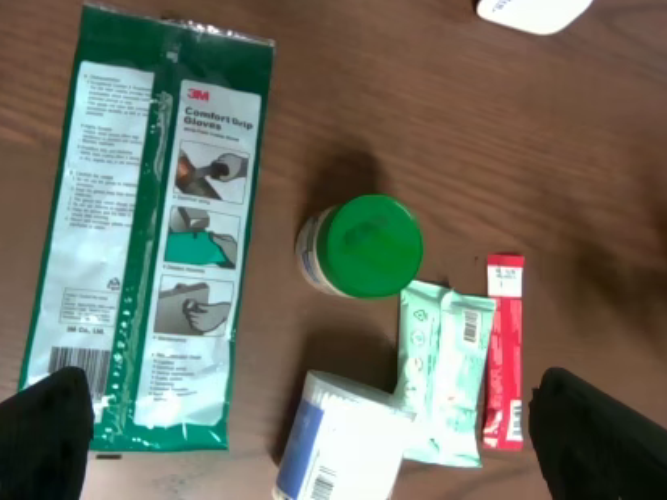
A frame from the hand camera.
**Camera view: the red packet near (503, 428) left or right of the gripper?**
Right.

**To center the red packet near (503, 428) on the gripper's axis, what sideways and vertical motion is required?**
15.5 centimeters right and 27.0 centimeters down.

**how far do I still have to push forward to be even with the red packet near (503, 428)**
22.9 centimeters.

